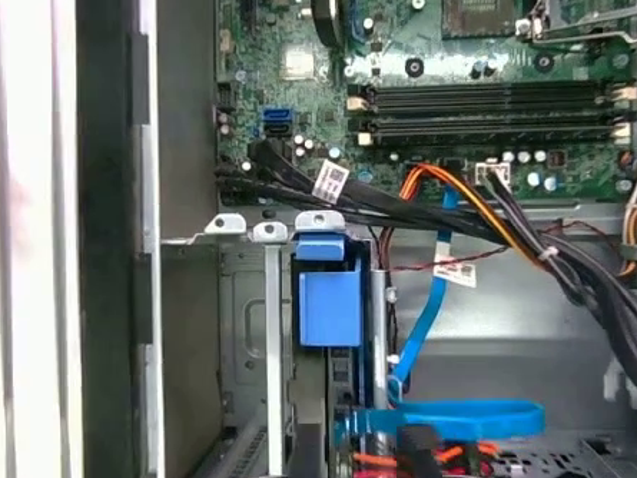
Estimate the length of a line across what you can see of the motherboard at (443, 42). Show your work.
Actual span ≈ 23.9 cm
Endpoints: (219, 42), (629, 42)
Span in pixels = 629 - 219 = 410 px
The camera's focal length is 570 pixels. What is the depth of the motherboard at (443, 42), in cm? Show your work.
Distance = focal length · actual span / span in pixels = 570 · 23.9 / 410 = 33.2 cm
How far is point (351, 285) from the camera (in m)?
0.200
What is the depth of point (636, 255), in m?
0.297
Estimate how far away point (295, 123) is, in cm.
34.3
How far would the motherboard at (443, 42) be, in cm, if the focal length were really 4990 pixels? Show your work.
Distance = focal length · actual span / span in pixels = 4990 · 23.9 / 410 = 290.9 cm
